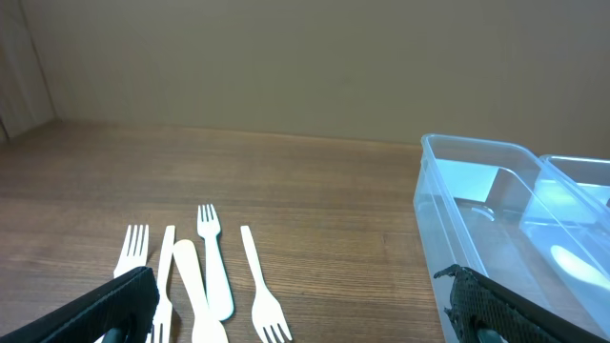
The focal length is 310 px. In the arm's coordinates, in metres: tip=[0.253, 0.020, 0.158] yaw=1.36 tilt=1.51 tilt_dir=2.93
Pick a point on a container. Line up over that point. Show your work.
Container: pixel (507, 223)
Spot straight below the gripper: below the picture
Error right in the picture ≈ 0.280 m
Error up in the picture ≈ 0.257 m
Picture right, in the arm's axes = (cos(yaw), sin(yaw)) = (cos(1.36), sin(1.36)) = (0.209, 0.978)
Picture up, in the arm's axes = (-sin(yaw), cos(yaw)) = (-0.978, 0.209)
Move = error right × picture right + error up × picture up = 0.280 × (0.209, 0.978) + 0.257 × (-0.978, 0.209) = (-0.193, 0.328) m
New position = tip + move = (0.253, 0.020) + (-0.193, 0.328) = (0.060, 0.348) m
Distance to move = √((-0.193)² + 0.328²) = 0.381 m
Lined up before moving (within 0.02 m)? 0.381 ≥ 0.02, so no
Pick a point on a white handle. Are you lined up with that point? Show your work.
White handle: pixel (216, 282)
Spot straight below the gripper: below the picture
Error right in the picture ≈ -0.073 m
Error up in the picture ≈ 0.137 m
Picture right, in the arm's axes = (cos(yaw), sin(yaw)) = (cos(1.36), sin(1.36)) = (0.209, 0.978)
Picture up, in the arm's axes = (-sin(yaw), cos(yaw)) = (-0.978, 0.209)
Move = error right × picture right + error up × picture up = -0.073 × (0.209, 0.978) + 0.137 × (-0.978, 0.209) = (-0.149, -0.043) m
New position = tip + move = (0.253, 0.020) + (-0.149, -0.043) = (0.104, -0.023) m
Distance to move = √((-0.149)² + (-0.043)²) = 0.155 m
Lined up (within 0.02 m)? 0.155 ≥ 0.02, so no
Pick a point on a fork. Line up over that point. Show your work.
Fork: pixel (268, 314)
Spot straight below the gripper: below the picture
Error right in the picture ≈ -0.022 m
Error up in the picture ≈ 0.107 m
Picture right, in the arm's axes = (cos(yaw), sin(yaw)) = (cos(1.36), sin(1.36)) = (0.209, 0.978)
Picture up, in the arm's axes = (-sin(yaw), cos(yaw)) = (-0.978, 0.209)
Move = error right × picture right + error up × picture up = -0.022 × (0.209, 0.978) + 0.107 × (-0.978, 0.209) = (-0.109, 0.001) m
New position = tip + move = (0.253, 0.020) + (-0.109, 0.001) = (0.144, 0.021) m
Distance to move = √((-0.109)² + 0.001²) = 0.109 m
Lined up before moving (within 0.02 m)? 0.109 ≥ 0.02, so no
